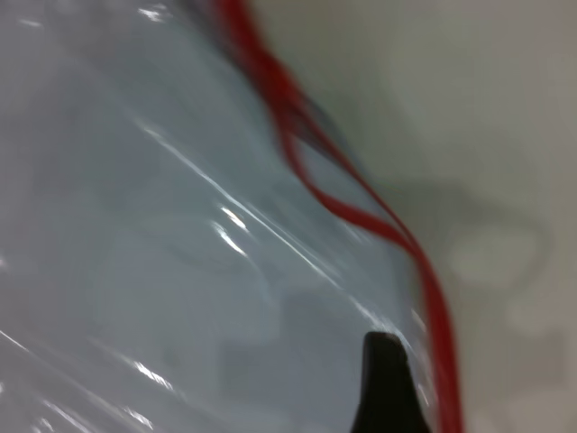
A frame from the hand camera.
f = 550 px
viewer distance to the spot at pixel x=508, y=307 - 25.1 centimetres
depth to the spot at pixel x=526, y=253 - 25.3 centimetres
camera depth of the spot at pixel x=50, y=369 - 23.9 centimetres
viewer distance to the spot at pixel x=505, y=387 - 24.9 centimetres
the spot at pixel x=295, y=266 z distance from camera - 24.6 centimetres
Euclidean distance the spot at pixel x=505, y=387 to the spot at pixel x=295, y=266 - 10.9 centimetres
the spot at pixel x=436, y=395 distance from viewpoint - 24.8 centimetres
